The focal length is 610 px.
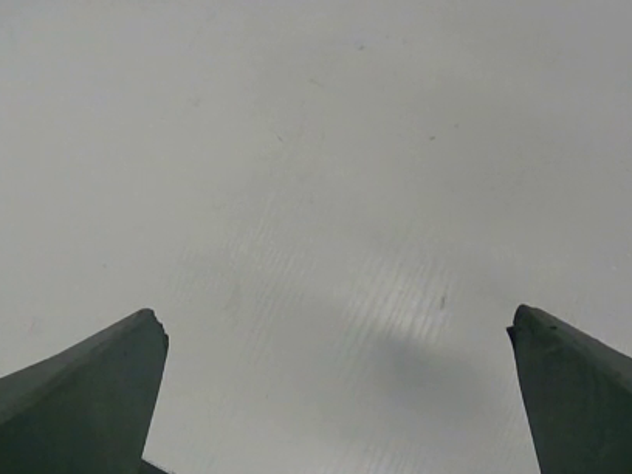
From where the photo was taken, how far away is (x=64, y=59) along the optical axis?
44.6 cm

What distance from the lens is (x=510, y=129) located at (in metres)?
0.360

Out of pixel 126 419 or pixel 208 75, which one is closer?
pixel 126 419

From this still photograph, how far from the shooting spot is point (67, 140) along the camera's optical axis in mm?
435

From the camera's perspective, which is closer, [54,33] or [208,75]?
[208,75]

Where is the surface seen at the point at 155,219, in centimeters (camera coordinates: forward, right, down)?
(40.9, -10.7, -1.2)

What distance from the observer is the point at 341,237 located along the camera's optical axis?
1.232 feet

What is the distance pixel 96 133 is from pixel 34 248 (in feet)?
0.298

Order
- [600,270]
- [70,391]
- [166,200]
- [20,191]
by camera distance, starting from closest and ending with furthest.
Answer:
[70,391], [600,270], [166,200], [20,191]

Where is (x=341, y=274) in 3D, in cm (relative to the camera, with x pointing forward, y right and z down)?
(37.2, 1.6, 2.3)

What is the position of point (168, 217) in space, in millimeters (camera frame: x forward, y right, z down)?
(407, -98, -13)

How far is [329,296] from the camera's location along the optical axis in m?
0.372

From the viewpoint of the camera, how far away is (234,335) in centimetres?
38.3

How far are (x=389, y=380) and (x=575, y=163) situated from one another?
0.168m

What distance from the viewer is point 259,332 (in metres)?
0.379

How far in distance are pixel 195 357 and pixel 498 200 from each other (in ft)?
0.694

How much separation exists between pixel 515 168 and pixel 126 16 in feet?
0.955

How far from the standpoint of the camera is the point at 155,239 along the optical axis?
0.406 meters

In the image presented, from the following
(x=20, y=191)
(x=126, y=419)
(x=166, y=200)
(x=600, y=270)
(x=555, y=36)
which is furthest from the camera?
(x=20, y=191)

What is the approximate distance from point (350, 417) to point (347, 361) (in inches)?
1.29

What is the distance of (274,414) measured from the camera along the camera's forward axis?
1.211 feet

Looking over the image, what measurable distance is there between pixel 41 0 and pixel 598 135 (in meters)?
0.403
